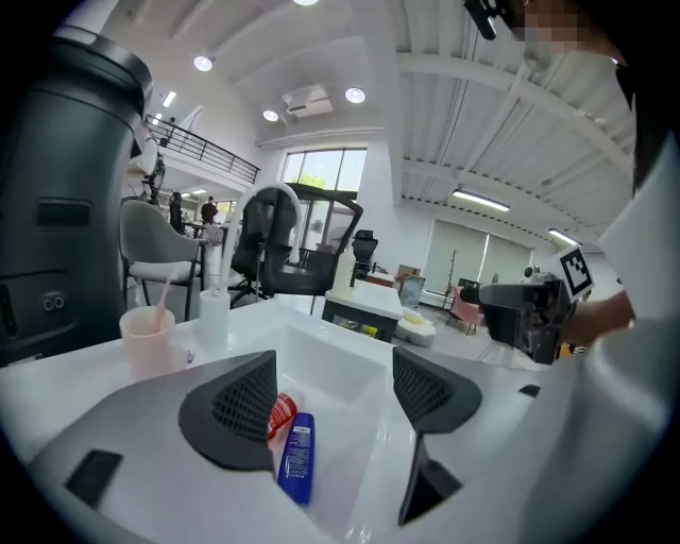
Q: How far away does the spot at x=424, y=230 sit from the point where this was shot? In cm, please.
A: Looks like 406.1 centimetres.
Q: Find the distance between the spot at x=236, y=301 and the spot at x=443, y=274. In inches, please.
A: The distance is about 187.7 inches.
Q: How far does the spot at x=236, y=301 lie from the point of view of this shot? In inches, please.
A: The depth is 52.0 inches.
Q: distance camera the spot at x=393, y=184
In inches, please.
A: It's roughly 117.8 inches from the lens.
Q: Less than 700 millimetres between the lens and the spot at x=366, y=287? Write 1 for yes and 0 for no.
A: 0
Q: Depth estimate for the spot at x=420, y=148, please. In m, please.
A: 1.965 metres, roughly.
